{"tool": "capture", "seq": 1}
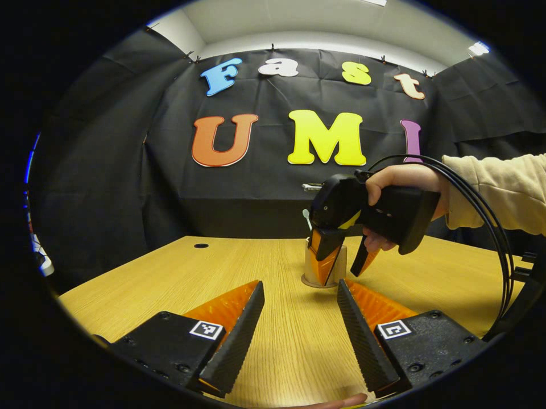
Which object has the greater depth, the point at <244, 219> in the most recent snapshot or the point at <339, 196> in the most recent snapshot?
The point at <244, 219> in the most recent snapshot

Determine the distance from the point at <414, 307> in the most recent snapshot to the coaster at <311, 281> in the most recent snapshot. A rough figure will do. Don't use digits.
Twenty centimetres

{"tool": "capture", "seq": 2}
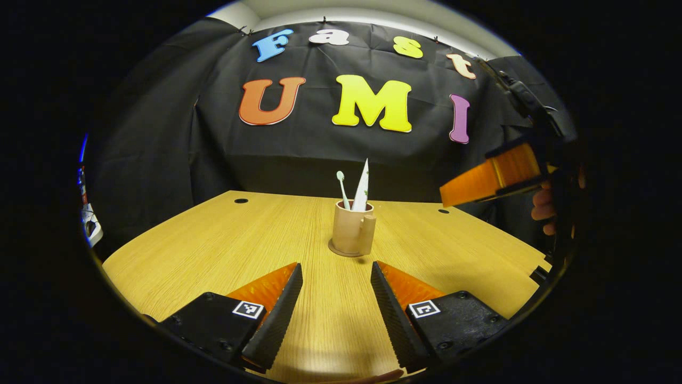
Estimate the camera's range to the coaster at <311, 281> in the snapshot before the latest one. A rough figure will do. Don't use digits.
Thirty-one centimetres

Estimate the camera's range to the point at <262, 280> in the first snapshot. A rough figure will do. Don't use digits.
Thirty-three centimetres

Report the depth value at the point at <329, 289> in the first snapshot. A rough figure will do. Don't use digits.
Twenty-nine centimetres

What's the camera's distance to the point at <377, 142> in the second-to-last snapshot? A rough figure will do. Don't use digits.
Sixty-eight centimetres

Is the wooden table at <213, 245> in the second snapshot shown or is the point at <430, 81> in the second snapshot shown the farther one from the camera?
The point at <430, 81> in the second snapshot shown

